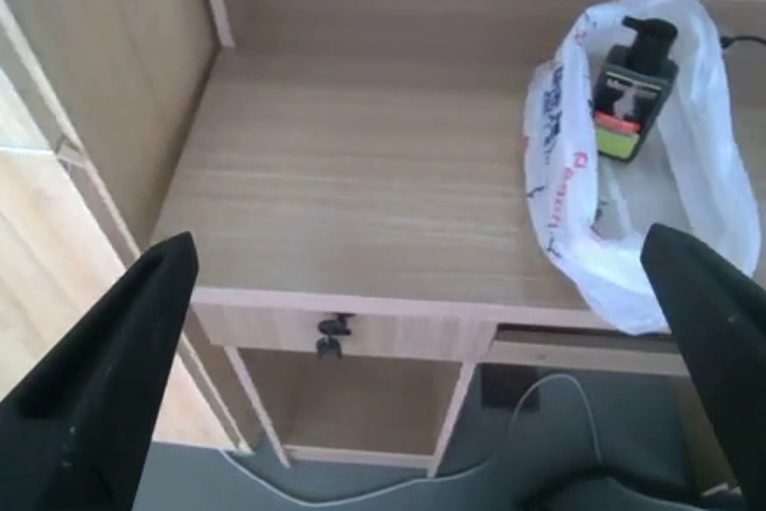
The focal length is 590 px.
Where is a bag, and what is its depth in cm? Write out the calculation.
Position in the image: (583, 195)
Edges: (527, 186), (734, 140)
Span in the image = √((734 - 527)² + (186 - 140)²) = 212 px
True span ≈ 16.8 cm
Distance from the camera = focal length × true span / span in the image = 590 × 16.8 / 212 = 46.8 cm
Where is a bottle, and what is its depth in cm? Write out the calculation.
Position in the image: (633, 86)
Edges: (603, 155), (662, 20)
Span in the image = √((662 - 603)² + (155 - 20)²) = 147 px
True span ≈ 12.9 cm
Distance from the camera = focal length × true span / span in the image = 590 × 12.9 / 147 = 51.8 cm
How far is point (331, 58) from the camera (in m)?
0.662
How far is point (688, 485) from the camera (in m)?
1.085
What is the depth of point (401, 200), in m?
0.543
